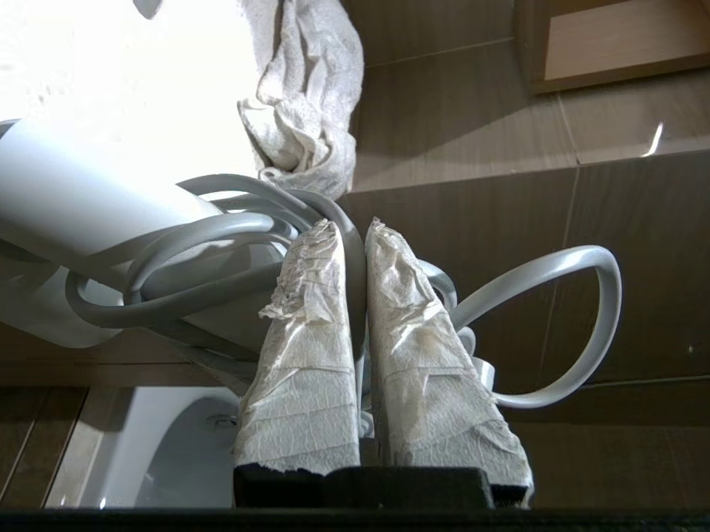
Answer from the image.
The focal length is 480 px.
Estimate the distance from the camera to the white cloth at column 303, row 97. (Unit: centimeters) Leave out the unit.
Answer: 44.4
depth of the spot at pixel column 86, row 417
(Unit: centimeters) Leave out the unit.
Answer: 53.2
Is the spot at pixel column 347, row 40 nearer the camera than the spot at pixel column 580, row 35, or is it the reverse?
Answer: spot at pixel column 347, row 40
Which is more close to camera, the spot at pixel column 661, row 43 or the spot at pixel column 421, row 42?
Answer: spot at pixel column 661, row 43
